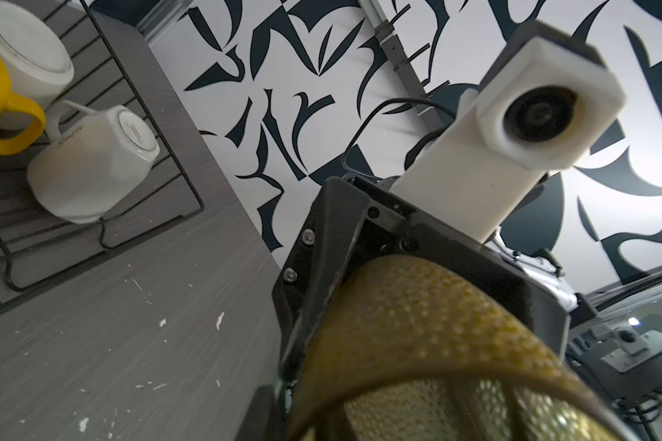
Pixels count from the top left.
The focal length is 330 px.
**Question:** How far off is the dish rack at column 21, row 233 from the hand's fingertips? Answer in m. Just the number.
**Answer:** 0.356

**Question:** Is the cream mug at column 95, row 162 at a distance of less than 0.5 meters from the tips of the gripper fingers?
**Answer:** Yes

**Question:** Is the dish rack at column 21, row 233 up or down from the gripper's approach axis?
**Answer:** down

